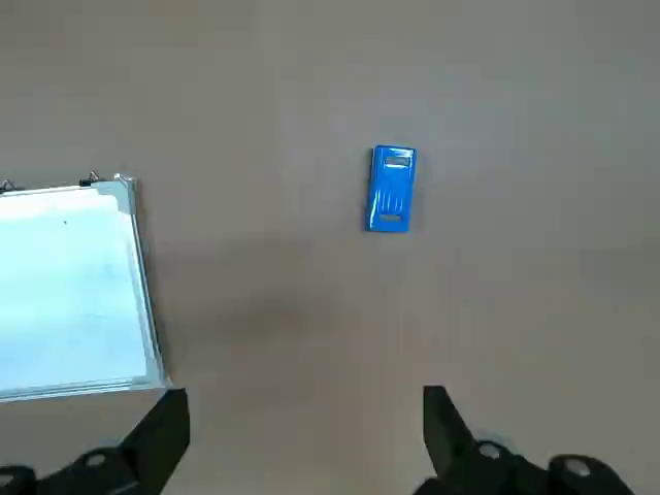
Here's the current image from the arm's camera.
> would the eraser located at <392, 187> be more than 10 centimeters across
No
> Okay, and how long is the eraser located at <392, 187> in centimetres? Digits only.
11.0
